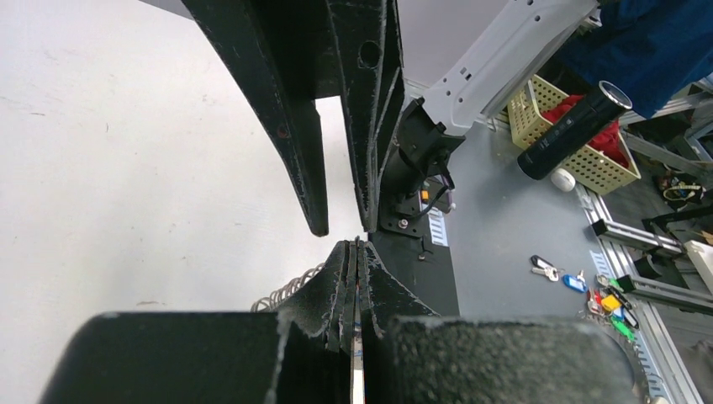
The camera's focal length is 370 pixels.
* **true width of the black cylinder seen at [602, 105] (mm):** 68
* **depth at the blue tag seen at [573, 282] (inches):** 25
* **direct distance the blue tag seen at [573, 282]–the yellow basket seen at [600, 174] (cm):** 32
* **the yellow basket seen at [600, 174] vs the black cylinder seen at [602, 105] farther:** yellow basket
